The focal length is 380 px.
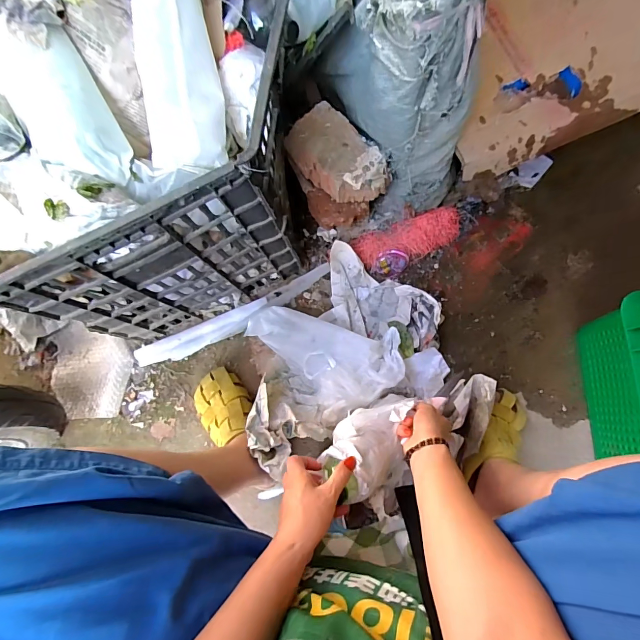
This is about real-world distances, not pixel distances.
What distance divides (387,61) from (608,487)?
57.3 centimetres

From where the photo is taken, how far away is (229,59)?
0.60m

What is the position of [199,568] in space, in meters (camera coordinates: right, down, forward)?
(-0.118, 0.248, 0.372)

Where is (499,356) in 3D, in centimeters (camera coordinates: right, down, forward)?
(36.5, 7.4, 71.8)

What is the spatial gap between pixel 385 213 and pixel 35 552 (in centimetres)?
71.2

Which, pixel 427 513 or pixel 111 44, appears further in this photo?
pixel 111 44

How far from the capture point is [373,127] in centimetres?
66.1

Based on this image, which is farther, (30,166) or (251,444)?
(251,444)

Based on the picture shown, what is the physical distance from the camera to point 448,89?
51.7 centimetres

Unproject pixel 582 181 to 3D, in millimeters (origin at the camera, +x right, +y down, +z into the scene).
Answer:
(564, -295, 766)

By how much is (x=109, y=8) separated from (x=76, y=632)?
723 millimetres

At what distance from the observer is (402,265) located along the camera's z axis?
2.511ft

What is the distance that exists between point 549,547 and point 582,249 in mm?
659

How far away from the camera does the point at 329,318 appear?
0.75 metres

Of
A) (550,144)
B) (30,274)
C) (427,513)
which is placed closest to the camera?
(427,513)

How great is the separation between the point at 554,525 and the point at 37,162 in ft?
2.32

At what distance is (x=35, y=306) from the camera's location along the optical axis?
581mm

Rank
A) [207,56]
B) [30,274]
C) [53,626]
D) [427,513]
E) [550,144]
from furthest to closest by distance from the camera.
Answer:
[550,144], [207,56], [30,274], [427,513], [53,626]

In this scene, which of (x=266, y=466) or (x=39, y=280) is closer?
(x=39, y=280)

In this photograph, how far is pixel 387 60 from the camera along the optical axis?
1.751 feet

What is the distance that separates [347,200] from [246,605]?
2.036 ft

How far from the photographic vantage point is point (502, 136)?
2.165 ft

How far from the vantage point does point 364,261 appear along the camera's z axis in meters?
0.77
